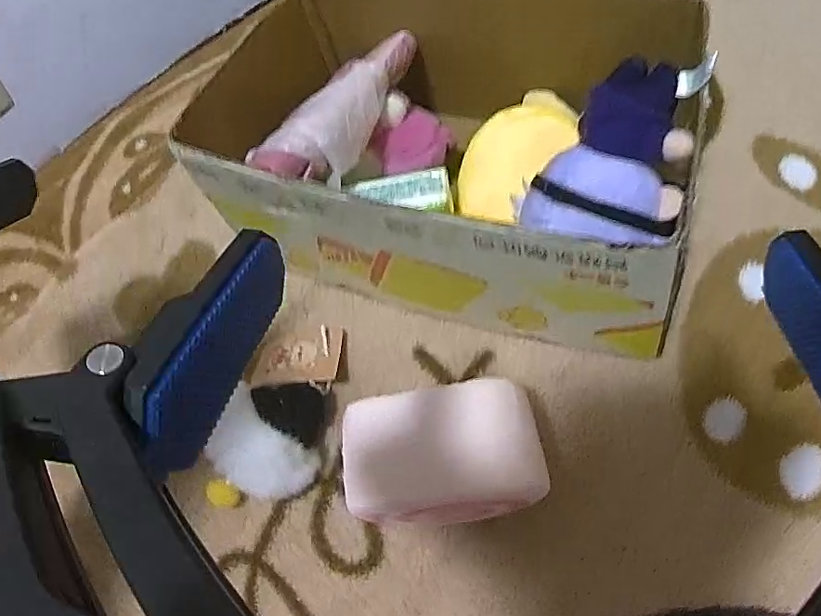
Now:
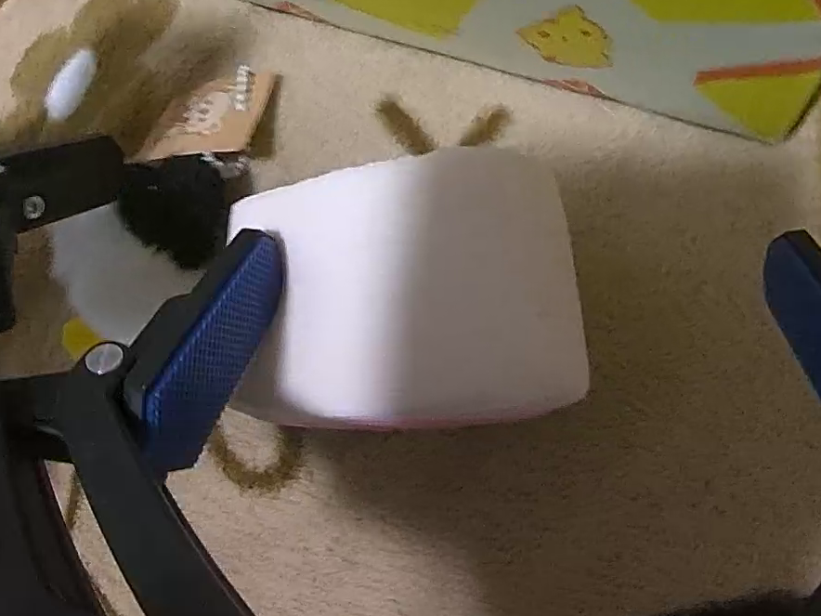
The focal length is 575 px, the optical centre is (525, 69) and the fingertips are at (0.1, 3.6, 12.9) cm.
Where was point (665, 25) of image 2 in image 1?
[573, 313]
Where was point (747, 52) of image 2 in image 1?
[618, 322]
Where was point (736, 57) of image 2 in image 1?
[614, 324]
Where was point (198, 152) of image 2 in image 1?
[304, 381]
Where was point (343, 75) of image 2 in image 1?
[387, 331]
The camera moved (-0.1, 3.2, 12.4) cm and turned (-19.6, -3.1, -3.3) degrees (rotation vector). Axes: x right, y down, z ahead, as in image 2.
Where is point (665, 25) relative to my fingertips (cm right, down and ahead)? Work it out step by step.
Same point in image 1: (573, 313)
Lens distortion: too large to triangulate
Depth ≈ 12.3 cm
Right of the camera = (x − centre x) × depth ÷ focal length = (665 − 525) × 12.3 ÷ 575 = 3.0 cm
Down from the camera = (y − centre y) × depth ÷ focal length = (25 − 69) × 12.3 ÷ 575 = -0.9 cm
From the fingertips = (right, down, depth) − fingertips = (3.0, -0.9, 12.3) − (0.1, 3.6, 12.9) = (2.9, -4.5, -0.6) cm
Would closing now pinch that exact spot? no
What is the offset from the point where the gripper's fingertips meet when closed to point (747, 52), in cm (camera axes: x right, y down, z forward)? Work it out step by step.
Same point in image 1: (618, 322)
Lens distortion: large, but it has little effect on this depth
Without the rotation = (618, 322) rotated by (19.6, 3.1, 3.3) degrees = (633, 117)
Disparity in x = 633 − 747 = -114 px
Pixels from centre = 633 − 525 = 108 px
Depth = (focal length × move right − pixels from centre × move ahead) ÷ disparity = (575 × (-0.1) − 108 × 12.4) ÷ (-114) = (-57.5 − 1339.2) ÷ (-114) = -1396.7 ÷ (-114) = 12.3 cm
Right of the camera ≈ 5.0 cm
Down from the camera ≈ -0.4 cm
From the fingertips = (right, down, depth) − fingertips = (5.0, -0.4, 12.3) − (0.1, 3.6, 12.9) = (4.9, -4.0, -0.6) cm
Would closing now pinch that exact spot? no
